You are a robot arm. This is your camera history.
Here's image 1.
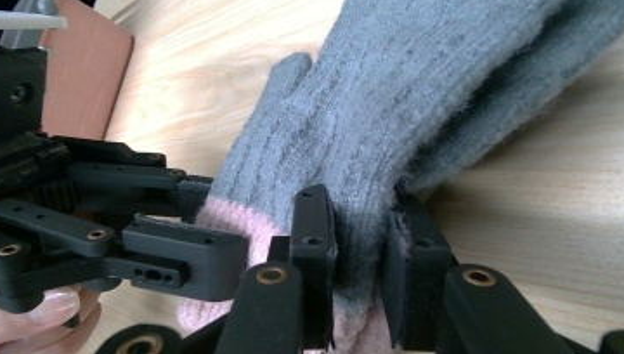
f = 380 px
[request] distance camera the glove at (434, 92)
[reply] 0.084 m
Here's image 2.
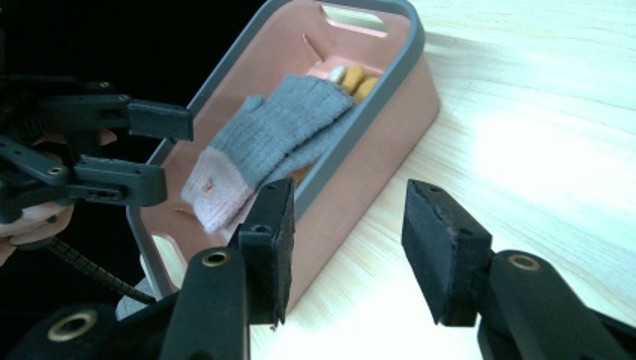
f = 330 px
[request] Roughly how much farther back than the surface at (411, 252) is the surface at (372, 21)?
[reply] 0.203 m
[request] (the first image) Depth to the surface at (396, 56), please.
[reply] 0.094 m
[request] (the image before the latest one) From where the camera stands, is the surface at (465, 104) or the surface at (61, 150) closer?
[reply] the surface at (465, 104)
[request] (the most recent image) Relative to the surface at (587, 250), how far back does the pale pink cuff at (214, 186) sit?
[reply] 0.074 m
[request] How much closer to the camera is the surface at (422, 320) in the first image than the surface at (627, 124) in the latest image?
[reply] 0.121 m
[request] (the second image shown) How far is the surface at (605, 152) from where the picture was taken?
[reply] 0.195 m
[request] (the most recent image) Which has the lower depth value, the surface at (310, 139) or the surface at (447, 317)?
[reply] the surface at (447, 317)
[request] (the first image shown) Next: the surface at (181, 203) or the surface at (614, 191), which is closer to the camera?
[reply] the surface at (614, 191)
